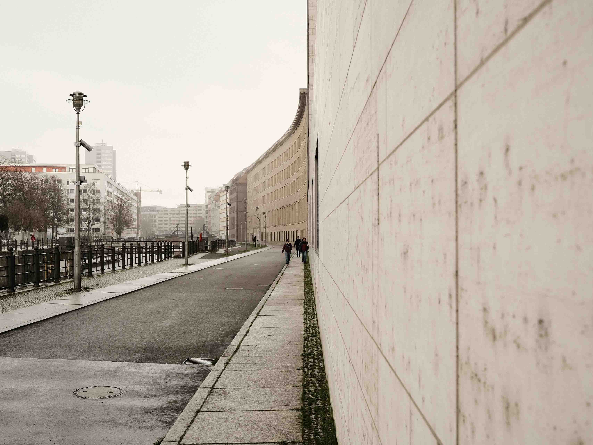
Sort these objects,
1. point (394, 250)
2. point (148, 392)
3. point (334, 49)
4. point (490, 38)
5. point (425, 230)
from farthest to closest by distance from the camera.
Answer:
point (148, 392) > point (334, 49) > point (394, 250) > point (425, 230) > point (490, 38)

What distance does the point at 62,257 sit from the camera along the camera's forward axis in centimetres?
2130

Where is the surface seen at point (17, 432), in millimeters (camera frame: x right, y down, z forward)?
(-2700, 2035, 5108)

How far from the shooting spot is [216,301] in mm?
15613

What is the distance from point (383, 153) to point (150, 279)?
2171 cm

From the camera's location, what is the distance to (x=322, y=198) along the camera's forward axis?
7.41 meters

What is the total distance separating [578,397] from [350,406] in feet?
8.54

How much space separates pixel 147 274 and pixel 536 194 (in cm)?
2657

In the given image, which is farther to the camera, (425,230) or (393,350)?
(393,350)

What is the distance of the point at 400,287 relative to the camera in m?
1.60

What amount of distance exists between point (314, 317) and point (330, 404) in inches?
250

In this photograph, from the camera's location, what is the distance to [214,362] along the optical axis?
826 centimetres

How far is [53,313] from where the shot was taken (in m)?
12.5

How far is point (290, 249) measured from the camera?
3465 centimetres

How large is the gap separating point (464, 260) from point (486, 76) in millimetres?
337

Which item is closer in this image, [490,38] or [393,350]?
[490,38]

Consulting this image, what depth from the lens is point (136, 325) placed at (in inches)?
448

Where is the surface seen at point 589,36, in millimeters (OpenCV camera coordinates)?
(328, -208, 603)

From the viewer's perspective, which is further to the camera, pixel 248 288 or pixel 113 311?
pixel 248 288

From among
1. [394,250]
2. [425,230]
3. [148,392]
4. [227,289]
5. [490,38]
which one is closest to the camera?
[490,38]

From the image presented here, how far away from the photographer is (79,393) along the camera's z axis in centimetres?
643

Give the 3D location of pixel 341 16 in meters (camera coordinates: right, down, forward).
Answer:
(0.30, -1.37, 3.56)

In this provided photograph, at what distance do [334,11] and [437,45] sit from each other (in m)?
3.27
